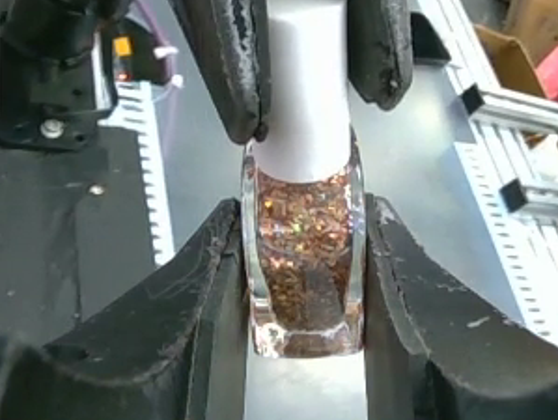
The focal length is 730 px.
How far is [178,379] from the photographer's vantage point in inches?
2.89

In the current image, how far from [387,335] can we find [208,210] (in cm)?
45.8

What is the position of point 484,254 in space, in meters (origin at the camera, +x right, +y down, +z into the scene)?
(0.193, 0.041, 0.689)

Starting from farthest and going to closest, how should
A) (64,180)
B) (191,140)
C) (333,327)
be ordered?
(191,140) → (64,180) → (333,327)

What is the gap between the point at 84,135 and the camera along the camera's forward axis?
1.672 ft

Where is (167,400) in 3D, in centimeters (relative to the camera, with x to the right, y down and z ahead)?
(-1.0, 1.7, 6.8)

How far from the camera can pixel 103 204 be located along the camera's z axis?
494 millimetres

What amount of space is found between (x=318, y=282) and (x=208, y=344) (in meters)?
0.035

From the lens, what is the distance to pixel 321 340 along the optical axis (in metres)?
0.130

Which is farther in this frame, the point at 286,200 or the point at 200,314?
the point at 286,200

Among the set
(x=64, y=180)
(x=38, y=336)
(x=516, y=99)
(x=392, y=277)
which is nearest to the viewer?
(x=392, y=277)

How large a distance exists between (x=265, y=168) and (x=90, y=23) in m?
0.415

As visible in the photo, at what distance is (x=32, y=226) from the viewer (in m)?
0.462

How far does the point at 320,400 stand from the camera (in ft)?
1.676

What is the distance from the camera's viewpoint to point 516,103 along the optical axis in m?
0.824

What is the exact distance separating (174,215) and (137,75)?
12.6 cm

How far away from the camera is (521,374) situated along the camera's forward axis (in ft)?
0.133

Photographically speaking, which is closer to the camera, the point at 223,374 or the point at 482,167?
the point at 223,374

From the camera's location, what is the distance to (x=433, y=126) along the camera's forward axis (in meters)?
0.756

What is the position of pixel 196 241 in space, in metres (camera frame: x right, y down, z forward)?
(-0.013, 0.005, 0.121)

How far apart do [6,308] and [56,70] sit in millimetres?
180

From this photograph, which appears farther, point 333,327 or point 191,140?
point 191,140

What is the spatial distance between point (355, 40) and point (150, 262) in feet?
1.309
